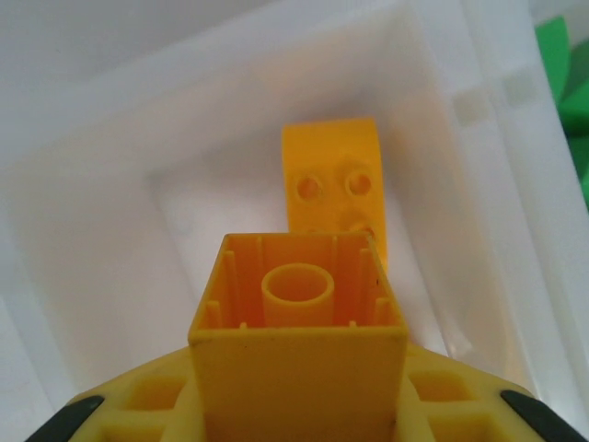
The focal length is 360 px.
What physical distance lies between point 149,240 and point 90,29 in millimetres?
96

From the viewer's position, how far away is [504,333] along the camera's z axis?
83mm

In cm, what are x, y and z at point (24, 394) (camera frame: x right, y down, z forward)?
(-13.4, 8.6, 17.8)

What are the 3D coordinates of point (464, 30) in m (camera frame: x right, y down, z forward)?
(0.034, -0.038, 0.072)

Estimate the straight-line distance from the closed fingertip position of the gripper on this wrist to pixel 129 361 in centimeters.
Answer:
5.0

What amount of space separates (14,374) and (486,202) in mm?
220

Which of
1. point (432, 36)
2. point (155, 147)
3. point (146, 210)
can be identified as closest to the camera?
point (432, 36)

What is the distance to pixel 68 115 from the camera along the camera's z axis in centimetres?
8.2

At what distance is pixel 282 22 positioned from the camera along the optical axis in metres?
0.08

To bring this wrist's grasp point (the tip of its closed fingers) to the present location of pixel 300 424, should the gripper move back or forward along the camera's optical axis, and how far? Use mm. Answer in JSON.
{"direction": "back", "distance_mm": 37}

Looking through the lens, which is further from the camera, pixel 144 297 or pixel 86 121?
pixel 144 297

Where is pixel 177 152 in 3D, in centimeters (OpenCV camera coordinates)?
(-4.5, -2.6, 13.9)

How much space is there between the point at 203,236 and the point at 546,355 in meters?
0.13

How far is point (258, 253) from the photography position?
81 millimetres

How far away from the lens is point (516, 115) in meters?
0.07

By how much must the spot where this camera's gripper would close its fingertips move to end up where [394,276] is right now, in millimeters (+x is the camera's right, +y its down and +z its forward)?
(41, -11, 62)

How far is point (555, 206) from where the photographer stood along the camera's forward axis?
0.248 ft

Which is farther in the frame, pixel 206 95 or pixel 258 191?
pixel 258 191

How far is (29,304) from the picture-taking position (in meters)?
0.09

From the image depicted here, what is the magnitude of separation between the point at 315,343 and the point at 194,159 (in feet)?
0.40

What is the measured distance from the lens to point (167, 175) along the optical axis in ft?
0.51

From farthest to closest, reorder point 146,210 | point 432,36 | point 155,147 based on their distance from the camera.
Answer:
point 146,210, point 155,147, point 432,36

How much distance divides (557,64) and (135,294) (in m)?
0.15

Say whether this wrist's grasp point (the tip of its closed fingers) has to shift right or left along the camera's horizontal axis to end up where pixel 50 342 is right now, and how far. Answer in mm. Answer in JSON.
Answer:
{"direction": "left", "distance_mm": 62}

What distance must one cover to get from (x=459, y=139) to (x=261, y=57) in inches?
1.79

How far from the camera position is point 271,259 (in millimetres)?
82

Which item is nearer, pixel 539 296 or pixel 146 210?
pixel 539 296
